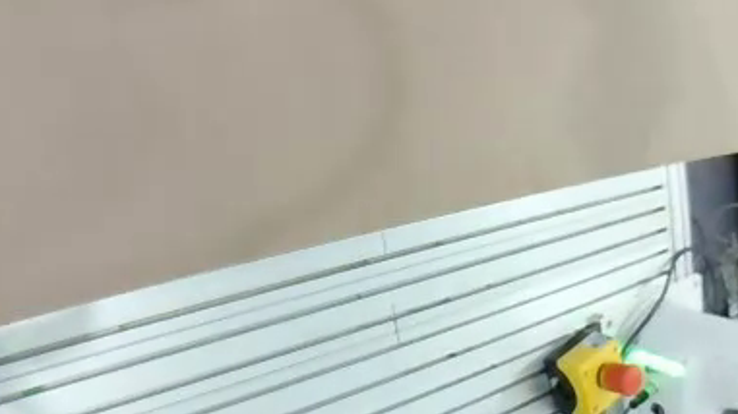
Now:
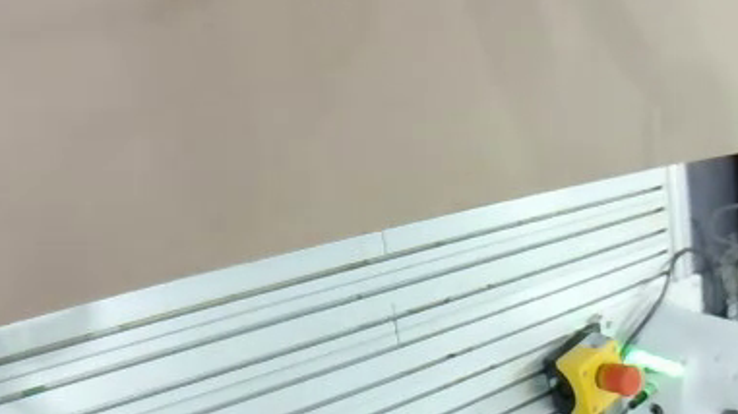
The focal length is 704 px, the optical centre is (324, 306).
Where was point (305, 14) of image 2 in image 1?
[303, 14]
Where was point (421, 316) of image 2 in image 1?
[420, 316]
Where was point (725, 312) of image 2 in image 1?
[726, 311]
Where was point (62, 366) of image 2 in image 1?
[62, 366]
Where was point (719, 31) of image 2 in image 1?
[719, 30]
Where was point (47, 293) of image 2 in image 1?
[46, 293]
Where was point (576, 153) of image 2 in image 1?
[575, 153]
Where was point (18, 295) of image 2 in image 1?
[16, 295]
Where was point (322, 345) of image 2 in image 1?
[322, 345]
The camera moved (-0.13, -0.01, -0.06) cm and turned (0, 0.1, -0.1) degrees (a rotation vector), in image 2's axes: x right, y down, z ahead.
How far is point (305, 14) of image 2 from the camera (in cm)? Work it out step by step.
In image 1: (303, 14)
Lens distortion: too large to triangulate
Estimated depth: about 45.4 cm
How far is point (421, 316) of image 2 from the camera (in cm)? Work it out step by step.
In image 1: (420, 316)
Lens distortion: small
Corrected for the turn = (420, 316) rotated by (0, -0.1, 0.1) degrees = (419, 316)
Disparity in x = 419 - 421 = -2 px, too small to triangulate
Estimated depth: about 70.8 cm
